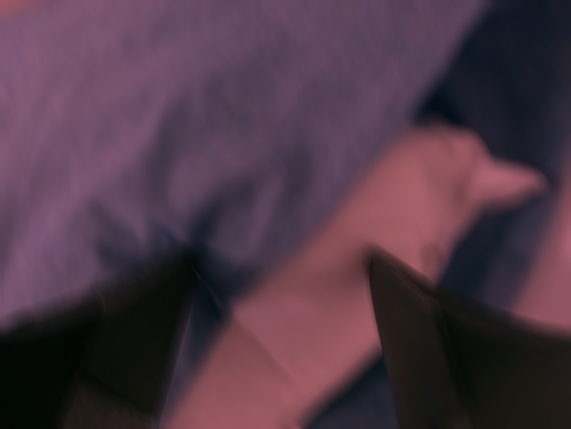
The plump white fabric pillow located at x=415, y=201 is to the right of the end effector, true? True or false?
true
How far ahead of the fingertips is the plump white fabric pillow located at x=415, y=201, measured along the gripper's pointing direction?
Approx. 1.7 centimeters.
